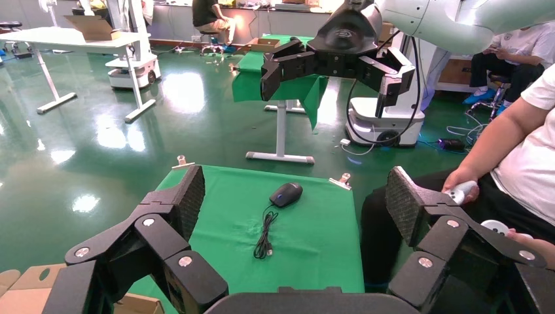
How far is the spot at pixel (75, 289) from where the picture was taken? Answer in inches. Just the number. 3.0
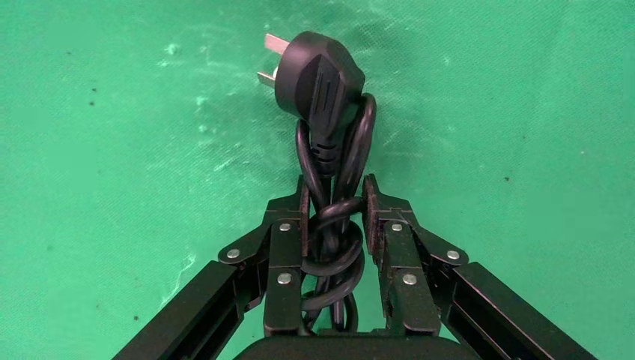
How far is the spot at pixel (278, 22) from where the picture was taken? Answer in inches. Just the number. 5.9
